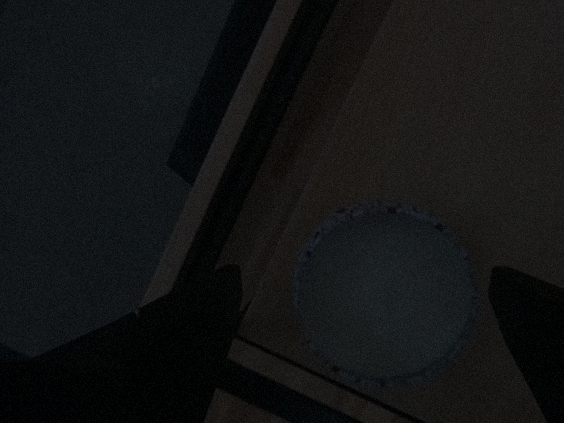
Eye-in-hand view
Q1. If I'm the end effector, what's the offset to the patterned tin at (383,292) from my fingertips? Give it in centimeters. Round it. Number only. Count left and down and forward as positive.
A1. [-1, 2, 2]

